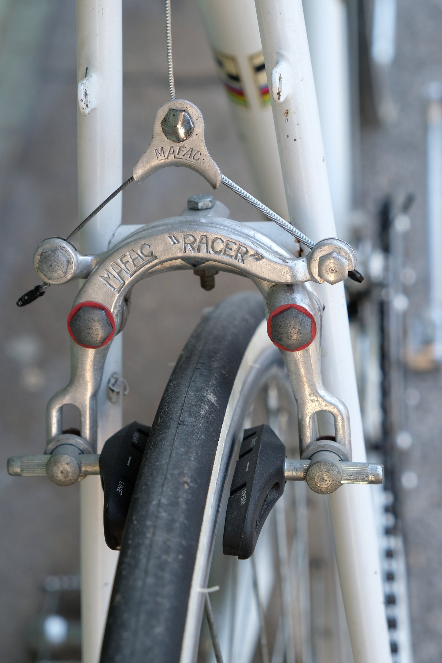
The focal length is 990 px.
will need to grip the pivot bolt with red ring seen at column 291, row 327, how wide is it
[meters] 0.016
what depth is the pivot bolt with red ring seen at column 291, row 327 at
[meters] 0.314
